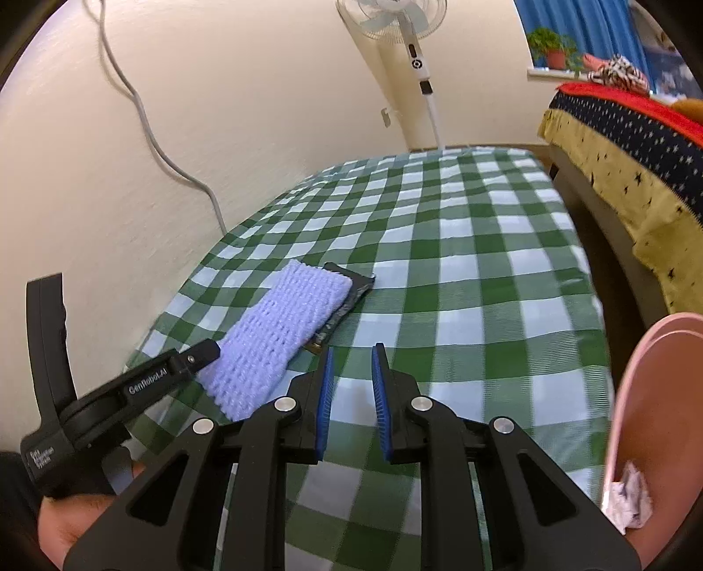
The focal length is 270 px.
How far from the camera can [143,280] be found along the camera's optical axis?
285 mm

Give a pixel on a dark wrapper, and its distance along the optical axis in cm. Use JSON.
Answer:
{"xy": [356, 285], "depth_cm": 22.1}

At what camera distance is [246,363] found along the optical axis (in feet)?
0.62

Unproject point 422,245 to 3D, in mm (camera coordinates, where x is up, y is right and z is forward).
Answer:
(40, 65, 239)

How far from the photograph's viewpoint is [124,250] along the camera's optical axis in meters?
0.26

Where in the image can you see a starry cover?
(637, 145)

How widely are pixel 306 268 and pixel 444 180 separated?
239mm

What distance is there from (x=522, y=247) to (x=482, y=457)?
0.19 m

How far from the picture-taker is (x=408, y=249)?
0.24 m

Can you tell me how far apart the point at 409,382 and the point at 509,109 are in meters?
1.49

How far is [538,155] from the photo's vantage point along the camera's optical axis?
1026mm

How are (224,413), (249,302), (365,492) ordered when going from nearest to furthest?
(365,492) → (224,413) → (249,302)

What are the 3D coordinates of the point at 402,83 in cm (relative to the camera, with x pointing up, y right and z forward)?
(105.1, 26.2, 107.2)

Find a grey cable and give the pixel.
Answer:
(149,132)

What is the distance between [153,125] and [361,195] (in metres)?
0.34

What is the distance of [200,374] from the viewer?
194mm

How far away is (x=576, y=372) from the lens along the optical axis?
0.342 feet

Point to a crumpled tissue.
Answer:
(628, 500)

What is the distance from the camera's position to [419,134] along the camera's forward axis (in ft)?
4.11

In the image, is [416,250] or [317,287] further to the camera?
[416,250]

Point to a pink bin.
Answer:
(637, 395)

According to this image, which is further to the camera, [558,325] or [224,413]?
[224,413]
